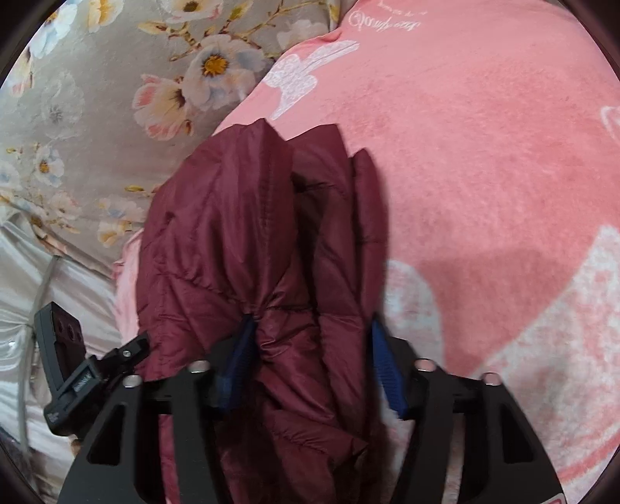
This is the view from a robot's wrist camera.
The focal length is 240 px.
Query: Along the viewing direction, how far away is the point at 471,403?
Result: About 5.8 centimeters
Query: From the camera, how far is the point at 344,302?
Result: About 10.8 centimeters
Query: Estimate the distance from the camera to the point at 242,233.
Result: About 9.8 centimeters
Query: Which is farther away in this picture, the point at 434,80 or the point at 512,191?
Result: The point at 434,80
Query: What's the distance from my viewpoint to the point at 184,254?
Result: About 11.5 centimeters
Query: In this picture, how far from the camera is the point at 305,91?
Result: About 31.5 centimeters
